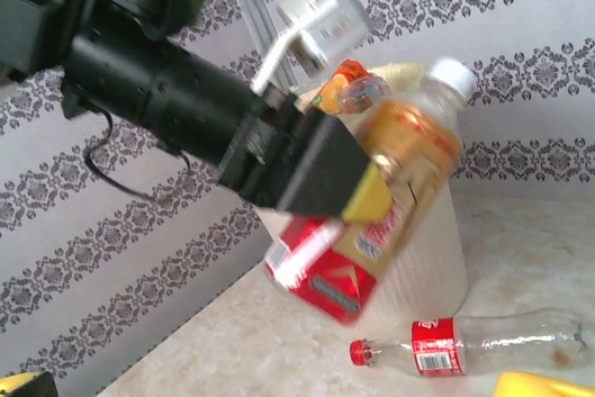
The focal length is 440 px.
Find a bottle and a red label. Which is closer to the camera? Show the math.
Bottle: at (543, 337), depth ≈ 43.2 cm
Red label: at (433, 335), depth ≈ 47.8 cm
Depths: 43.2 < 47.8
Closer to the camera: bottle
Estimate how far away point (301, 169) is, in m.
0.234
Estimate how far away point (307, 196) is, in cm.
23.6
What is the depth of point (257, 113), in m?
0.234
